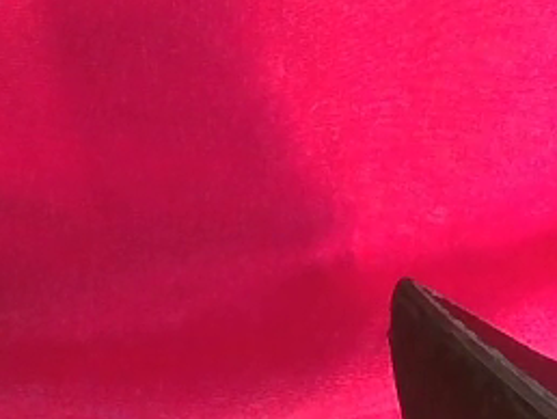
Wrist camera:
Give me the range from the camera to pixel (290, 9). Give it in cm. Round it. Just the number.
14
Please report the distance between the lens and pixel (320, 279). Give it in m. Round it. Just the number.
0.16
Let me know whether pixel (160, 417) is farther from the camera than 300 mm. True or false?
False.
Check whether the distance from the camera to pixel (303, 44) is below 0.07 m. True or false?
False.
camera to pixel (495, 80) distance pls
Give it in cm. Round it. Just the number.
15
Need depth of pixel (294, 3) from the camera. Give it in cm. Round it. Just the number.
14
